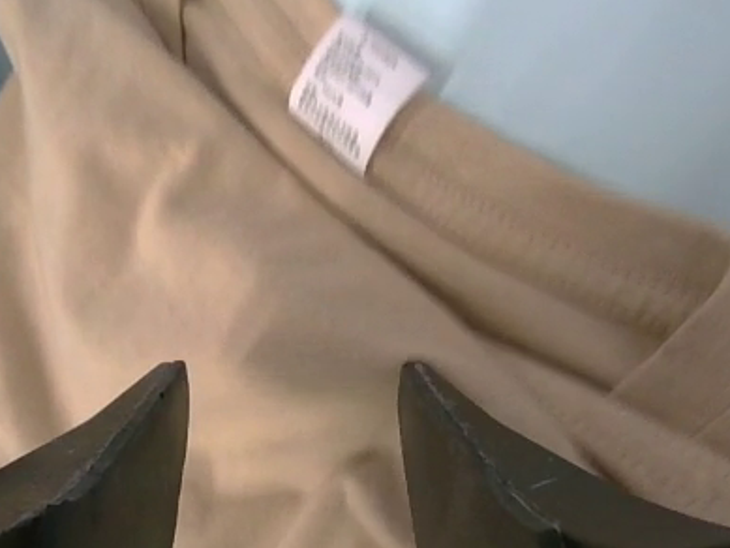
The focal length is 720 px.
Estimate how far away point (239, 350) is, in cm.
17.1
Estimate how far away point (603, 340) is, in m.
0.153
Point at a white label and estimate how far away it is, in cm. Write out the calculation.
Location: (351, 91)
Edge pixels: (317, 138), (404, 35)
Apparent size = √((404 - 317)² + (138 - 35)²) = 135 px
True size ≈ 3.4 cm
Distance from the camera = focal length × true size / apparent size = 720 × 3.4 / 135 = 18.1 cm
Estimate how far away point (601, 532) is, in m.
0.068
